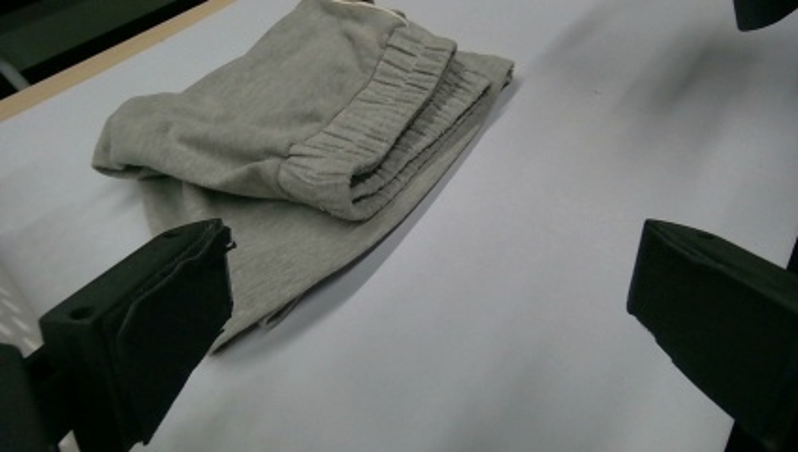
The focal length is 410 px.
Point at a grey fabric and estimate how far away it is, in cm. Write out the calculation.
Location: (322, 129)
Opposite edges: (176, 225), (444, 40)
Apparent size = sqrt((444 - 176)^2 + (225 - 40)^2) = 326 px
Actual size ≈ 19.0 cm
Depth = focal length * actual size / apparent size = 410 * 19.0 / 326 = 23.9 cm
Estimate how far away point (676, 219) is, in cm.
20.2
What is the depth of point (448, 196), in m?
0.227
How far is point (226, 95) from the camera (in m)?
0.282
